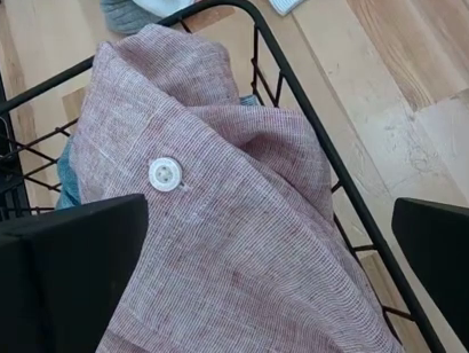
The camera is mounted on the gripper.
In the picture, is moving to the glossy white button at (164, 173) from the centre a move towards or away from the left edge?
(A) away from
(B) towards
(B) towards
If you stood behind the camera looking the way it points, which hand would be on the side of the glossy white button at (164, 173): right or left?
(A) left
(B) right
(A) left
